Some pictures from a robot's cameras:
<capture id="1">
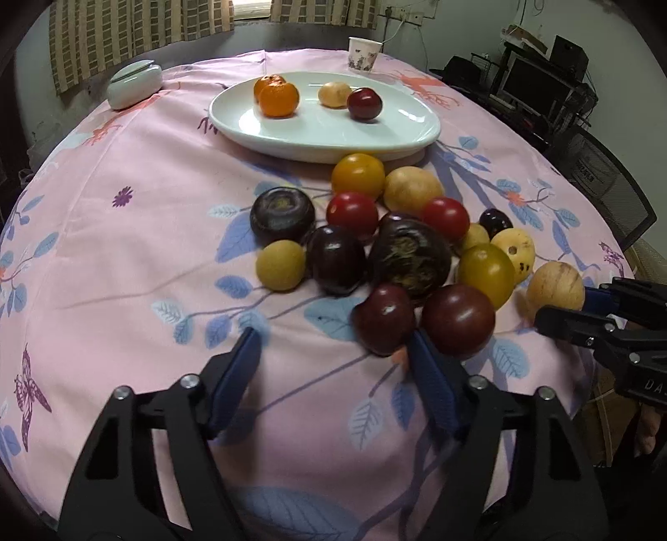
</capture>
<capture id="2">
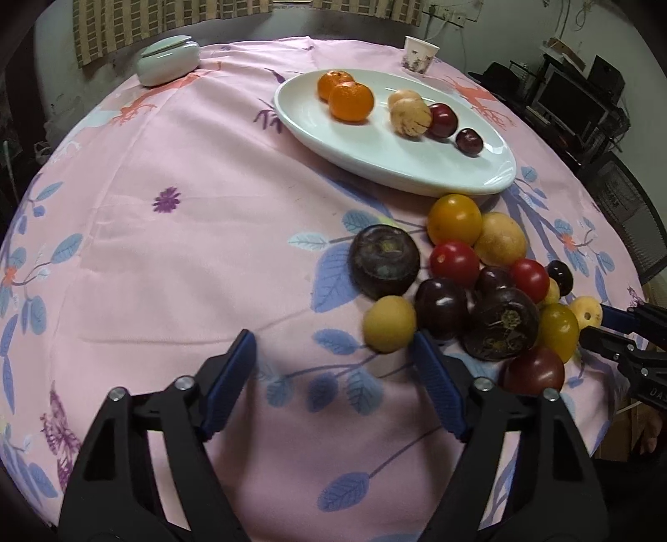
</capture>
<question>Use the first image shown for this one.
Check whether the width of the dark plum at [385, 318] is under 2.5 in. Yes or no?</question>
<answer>Yes</answer>
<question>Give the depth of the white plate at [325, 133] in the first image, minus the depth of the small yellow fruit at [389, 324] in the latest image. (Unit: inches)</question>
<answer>4.8 in</answer>
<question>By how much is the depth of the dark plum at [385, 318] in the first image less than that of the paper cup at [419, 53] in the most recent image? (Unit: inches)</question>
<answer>9.8 in</answer>
